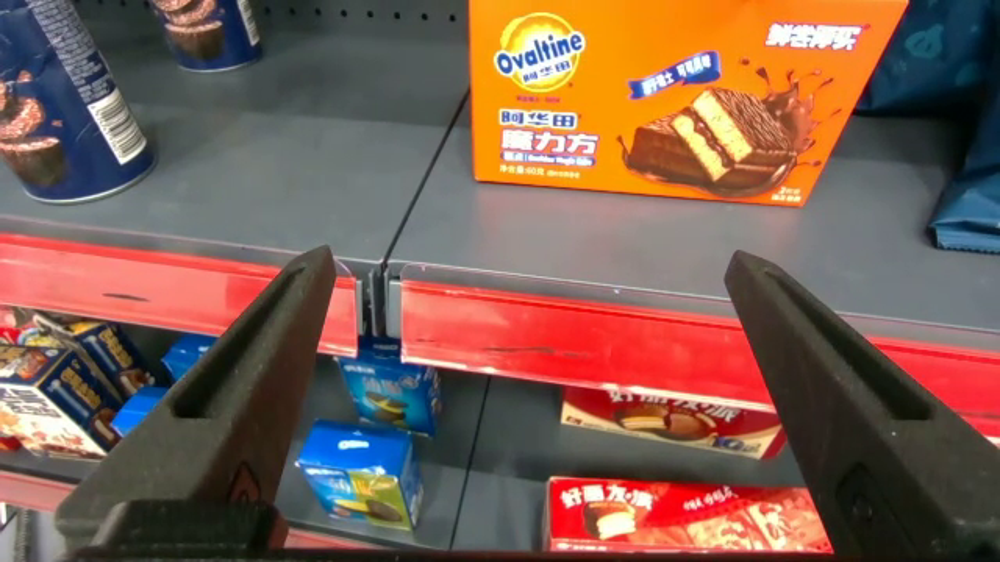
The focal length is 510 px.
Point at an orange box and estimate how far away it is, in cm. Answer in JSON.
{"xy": [678, 99], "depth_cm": 24.9}
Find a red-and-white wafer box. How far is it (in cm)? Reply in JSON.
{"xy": [610, 515], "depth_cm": 47.0}
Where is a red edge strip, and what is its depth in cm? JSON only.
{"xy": [567, 342], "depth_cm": 24.0}
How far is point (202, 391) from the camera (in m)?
0.08
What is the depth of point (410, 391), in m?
0.58
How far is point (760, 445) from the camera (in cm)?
60.9
